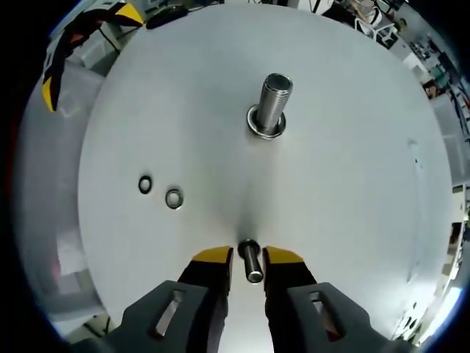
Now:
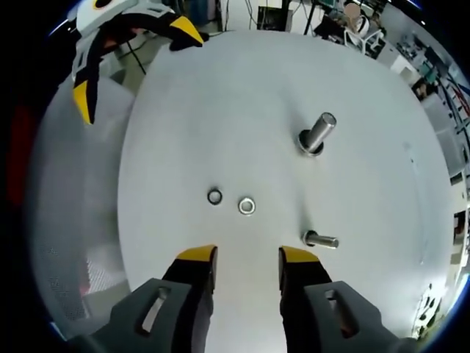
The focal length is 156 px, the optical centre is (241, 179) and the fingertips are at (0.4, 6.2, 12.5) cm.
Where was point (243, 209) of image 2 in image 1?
[170, 200]
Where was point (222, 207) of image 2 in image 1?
[151, 197]
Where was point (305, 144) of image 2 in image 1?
[259, 124]
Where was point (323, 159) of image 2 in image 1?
[286, 145]
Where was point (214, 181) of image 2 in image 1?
[147, 167]
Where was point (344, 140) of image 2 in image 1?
[324, 127]
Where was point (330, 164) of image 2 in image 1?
[297, 152]
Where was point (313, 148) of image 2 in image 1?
[270, 128]
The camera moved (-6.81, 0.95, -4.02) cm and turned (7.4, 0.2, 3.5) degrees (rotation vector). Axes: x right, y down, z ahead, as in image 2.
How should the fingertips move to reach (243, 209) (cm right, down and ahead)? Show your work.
Same point in image 1: (170, 200)
Lens distortion: small
Without the rotation = (170, 200) rotated by (-7.4, -0.2, -3.5) degrees = (169, 226)
Shift in x = 169 − 243 = -74 px
Pixels from centre = 169 − 241 = -72 px
Depth = (focal length × move right − pixels from centre × move ahead) / shift = (156 × (-6.81) − (-72) × (-4.02)) / (-74) = (-1062.36 − 289.44) / (-74) = -1351.8 / (-74) = 18.3 cm
Right of the camera = (x − centre x) × depth / focal length = (243 − 241) × 18.3 / 156 = 0.2 cm
Down from the camera = (y − centre y) × depth / focal length = (209 − 179) × 18.3 / 156 = 3.5 cm
Offset = (right, down, depth) − fingertips = (0.2, 3.5, 18.3) − (0.4, 6.2, 12.5) = (-0.2, -2.7, 5.8) cm
Is that point where the fingertips would close? no
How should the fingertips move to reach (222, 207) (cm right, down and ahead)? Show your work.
Same point in image 1: (151, 197)
Lens distortion: too large to triangulate
Estimated depth ≈ 17.4 cm
Right of the camera = (x − centre x) × depth / focal length = (222 − 241) × 17.4 / 156 = -2.1 cm
Down from the camera = (y − centre y) × depth / focal length = (207 − 179) × 17.4 / 156 = 3.1 cm
Offset = (right, down, depth) − fingertips = (-2.1, 3.1, 17.4) − (0.4, 6.2, 12.5) = (-2.5, -3.1, 4.9) cm
Is that point where the fingertips would close? no
